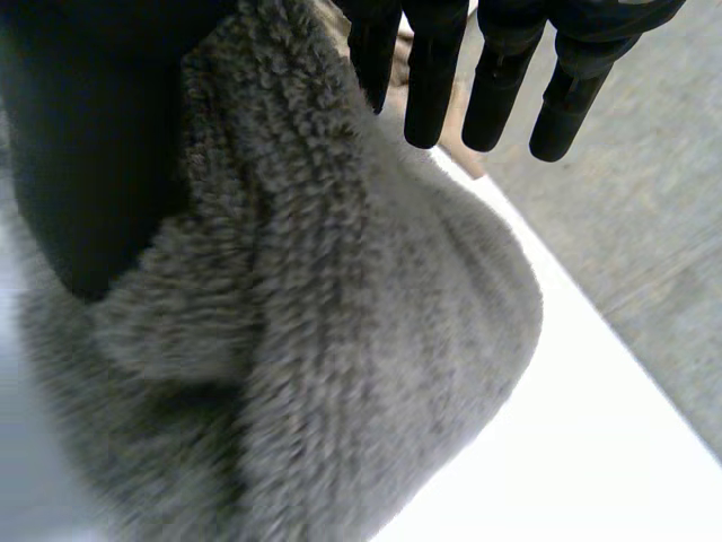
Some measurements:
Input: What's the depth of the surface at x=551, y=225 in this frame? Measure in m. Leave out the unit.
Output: 0.689
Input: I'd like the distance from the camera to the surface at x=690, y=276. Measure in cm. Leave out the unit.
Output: 56.4
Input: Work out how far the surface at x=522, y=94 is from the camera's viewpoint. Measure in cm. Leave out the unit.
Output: 75.3
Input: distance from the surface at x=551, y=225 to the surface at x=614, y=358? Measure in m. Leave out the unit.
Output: 0.259
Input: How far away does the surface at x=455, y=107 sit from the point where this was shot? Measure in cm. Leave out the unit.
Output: 56.9
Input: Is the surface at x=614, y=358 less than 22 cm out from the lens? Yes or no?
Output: no
